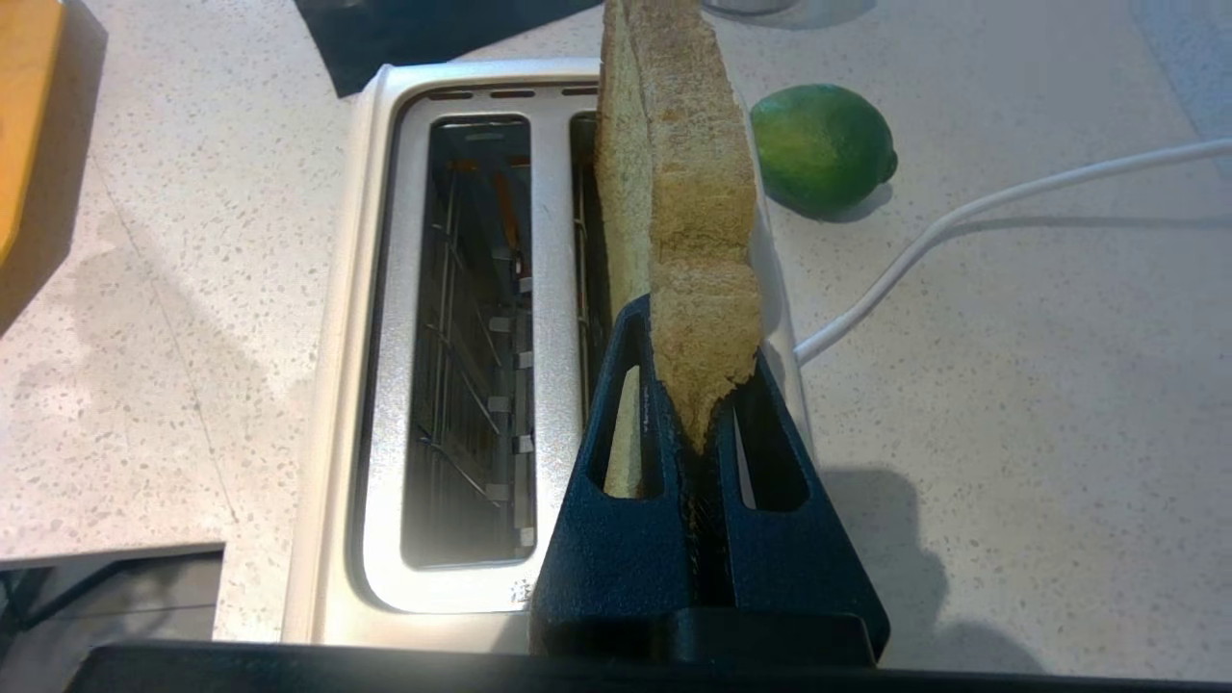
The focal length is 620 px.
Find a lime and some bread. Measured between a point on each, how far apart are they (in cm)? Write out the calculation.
Lime: pixel (828, 157), depth ≈ 32.8 cm
Bread: pixel (674, 160), depth ≈ 9.6 cm
Gap in the image plane ≈ 12.7 cm
Depth gap = 32.8 - 9.6 = 23.2 cm
Distance = √(gap in the image plane² + depth gap²) = √(12.7² + 23.2²) = 26.4 cm
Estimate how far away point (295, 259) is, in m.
0.348
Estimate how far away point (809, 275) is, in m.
0.362
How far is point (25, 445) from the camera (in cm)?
30.6
